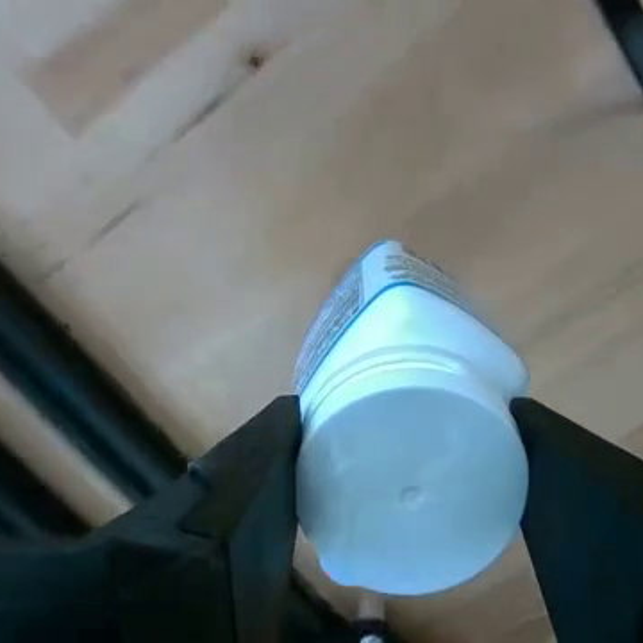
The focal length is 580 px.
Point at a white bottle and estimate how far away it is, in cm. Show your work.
Position in the image: (413, 472)
Edges: (304, 419), (512, 416)
Size in pixels = √((512 − 304)² + (419 − 416)²) = 208 px
Actual size ≈ 3.2 cm
Depth = focal length × actual size ÷ size in pixels = 580 × 3.2 ÷ 208 = 8.9 cm
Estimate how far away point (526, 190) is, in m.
0.202
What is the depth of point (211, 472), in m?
0.074
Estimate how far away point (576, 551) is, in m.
0.079
